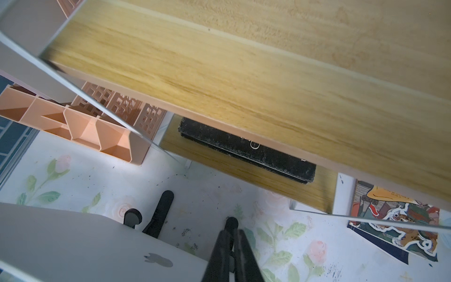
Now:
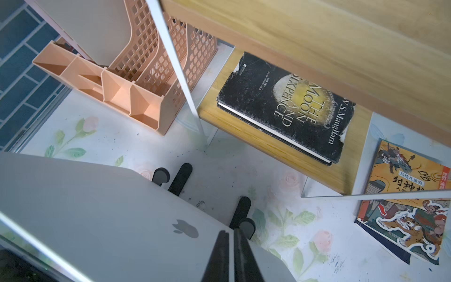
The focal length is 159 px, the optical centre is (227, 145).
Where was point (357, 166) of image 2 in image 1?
[335, 179]
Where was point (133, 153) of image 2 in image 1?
[110, 188]
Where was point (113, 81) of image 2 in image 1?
[79, 117]
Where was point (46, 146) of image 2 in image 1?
[18, 195]
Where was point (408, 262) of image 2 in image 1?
[406, 262]
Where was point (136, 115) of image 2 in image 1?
[108, 148]
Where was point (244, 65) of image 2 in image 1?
hidden
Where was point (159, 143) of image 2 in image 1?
[136, 173]
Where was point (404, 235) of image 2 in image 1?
[399, 234]
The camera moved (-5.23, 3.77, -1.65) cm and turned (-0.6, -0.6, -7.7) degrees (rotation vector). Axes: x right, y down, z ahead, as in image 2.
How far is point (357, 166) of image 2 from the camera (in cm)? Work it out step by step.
In image 1: (335, 179)
Lens distortion: small
Corrected for the turn = (335, 179) rotated by (0.6, 0.6, 7.7) degrees = (332, 192)
Parallax in y = 192 - 166 = 26 px
Pixels from centre = 192 - 145 = 47 px
Depth = (focal length · move down - pixels from centre · move ahead) / parallax = (159 · 3.77 - 47 · (-1.65)) / 26 = (599.43 - (-77.55)) / 26 = 676.98 / 26 = 26.0 cm
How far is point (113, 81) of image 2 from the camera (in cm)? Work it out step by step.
In image 1: (79, 117)
Lens distortion: small
Corrected for the turn = (79, 117) rotated by (0.6, 0.6, 7.7) degrees = (87, 96)
Parallax in x = 87 - 113 = -26 px
Pixels from centre = 87 - 227 = -140 px
Depth = (focal length · move right - pixels from centre · move ahead) / parallax = (159 · (-5.23) - (-140) · (-1.65)) / (-26) = (-831.57 - 231) / (-26) = -1062.57 / (-26) = 40.9 cm
